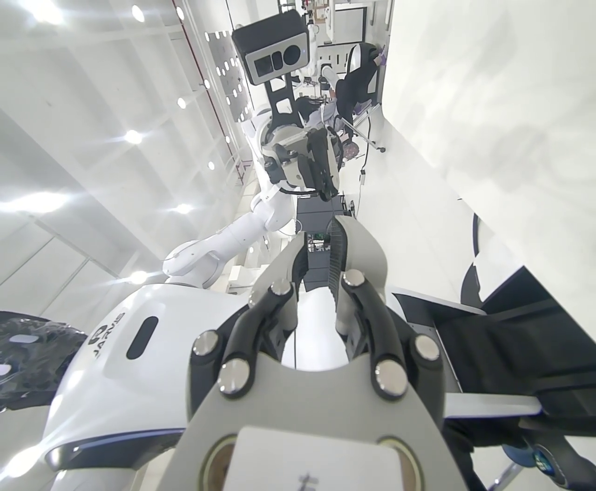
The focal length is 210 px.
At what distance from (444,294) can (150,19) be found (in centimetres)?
759.0

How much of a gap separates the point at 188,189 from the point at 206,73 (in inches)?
138.83

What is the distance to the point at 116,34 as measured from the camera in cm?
397.3

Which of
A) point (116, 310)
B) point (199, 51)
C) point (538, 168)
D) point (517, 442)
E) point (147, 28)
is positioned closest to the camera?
point (538, 168)

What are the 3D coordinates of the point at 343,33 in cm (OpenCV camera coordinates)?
(34.7, -249.2, 263.0)

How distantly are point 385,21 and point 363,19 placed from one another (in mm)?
811

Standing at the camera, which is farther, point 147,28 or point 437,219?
point 147,28

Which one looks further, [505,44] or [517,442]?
[517,442]

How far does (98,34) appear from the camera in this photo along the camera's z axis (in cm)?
371.0

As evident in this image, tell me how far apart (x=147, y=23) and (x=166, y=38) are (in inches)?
16.72

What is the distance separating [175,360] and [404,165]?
2131 millimetres

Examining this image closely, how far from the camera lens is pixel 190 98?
552.9 cm

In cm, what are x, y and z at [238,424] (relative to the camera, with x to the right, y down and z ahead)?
(-1.9, 4.8, 5.1)

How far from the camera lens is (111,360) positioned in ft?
1.087

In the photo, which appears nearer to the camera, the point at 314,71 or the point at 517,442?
the point at 517,442

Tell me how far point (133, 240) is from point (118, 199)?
34.18 inches

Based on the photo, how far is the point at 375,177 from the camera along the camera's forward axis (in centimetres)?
296.1

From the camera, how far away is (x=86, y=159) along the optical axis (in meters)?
3.623

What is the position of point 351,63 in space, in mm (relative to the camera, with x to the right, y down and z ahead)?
(426, -1973, 2463)

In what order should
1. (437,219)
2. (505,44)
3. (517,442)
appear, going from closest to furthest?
1. (505,44)
2. (517,442)
3. (437,219)

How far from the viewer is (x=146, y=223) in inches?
175.93

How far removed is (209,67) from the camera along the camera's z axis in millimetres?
5935

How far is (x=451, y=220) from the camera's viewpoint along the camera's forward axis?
134.3 cm
